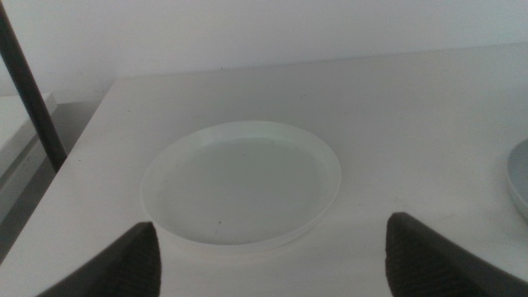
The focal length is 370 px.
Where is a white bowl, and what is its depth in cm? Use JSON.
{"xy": [240, 181], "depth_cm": 36.8}
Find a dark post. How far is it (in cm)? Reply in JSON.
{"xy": [30, 82], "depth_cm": 38.3}
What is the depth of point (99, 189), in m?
0.381
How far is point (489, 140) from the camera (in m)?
0.403
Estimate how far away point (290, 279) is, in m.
0.273
